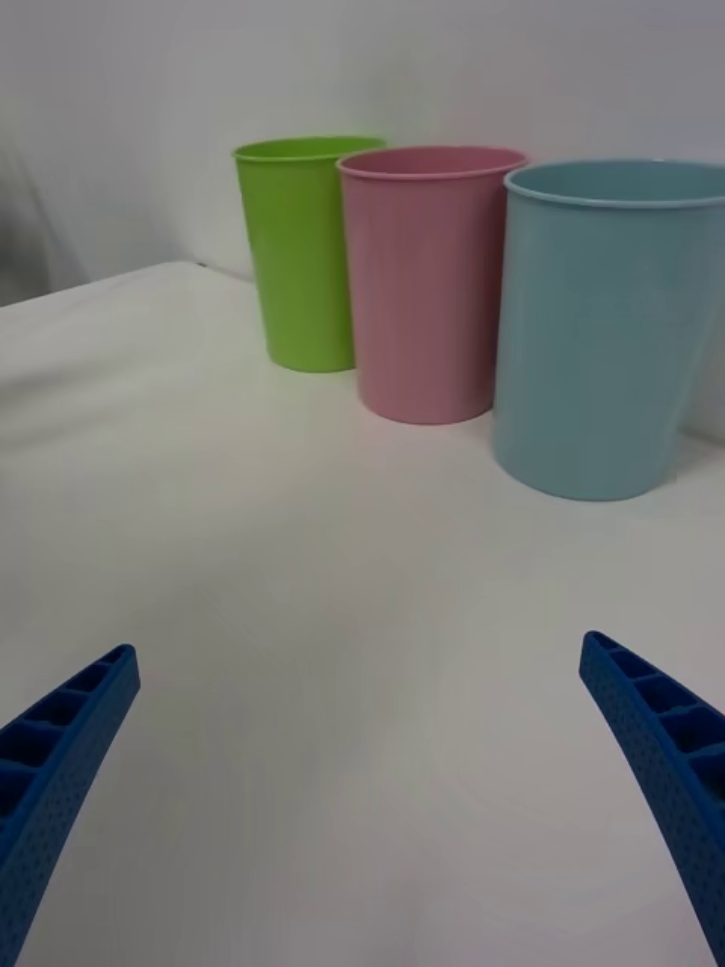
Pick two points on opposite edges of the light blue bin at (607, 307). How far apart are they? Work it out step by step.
True size ≈ 26.3 cm
Edge pixels: (601, 498), (619, 160)
Apparent size = √((619 - 601)² + (498 - 160)²) = 338 px
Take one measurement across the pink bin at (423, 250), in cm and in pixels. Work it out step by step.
True size ≈ 26.4 cm
Edge pixels: (432, 147), (432, 423)
Apparent size = 423 - 147 = 276 px
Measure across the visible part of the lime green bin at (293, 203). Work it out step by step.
True size ≈ 26.1 cm
Edge pixels: (308, 138), (308, 370)
Apparent size = 370 - 138 = 232 px
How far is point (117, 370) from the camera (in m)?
0.71
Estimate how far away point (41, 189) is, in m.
1.42
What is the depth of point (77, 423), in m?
0.61
